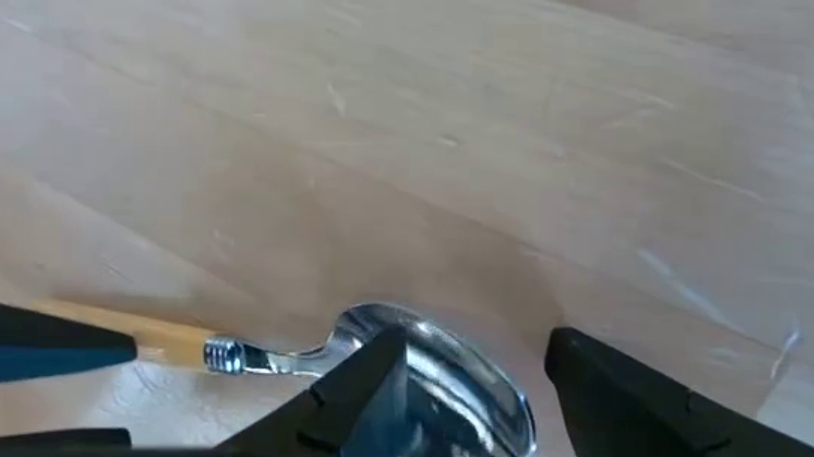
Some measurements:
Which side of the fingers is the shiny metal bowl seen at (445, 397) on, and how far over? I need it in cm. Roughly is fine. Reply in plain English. 1 centimeter left, more or less.
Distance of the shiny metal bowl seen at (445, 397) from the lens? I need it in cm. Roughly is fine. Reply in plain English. It's 11 centimeters away.
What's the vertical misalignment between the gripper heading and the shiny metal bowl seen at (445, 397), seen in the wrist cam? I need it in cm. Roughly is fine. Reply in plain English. 1 centimeter down in the wrist view.
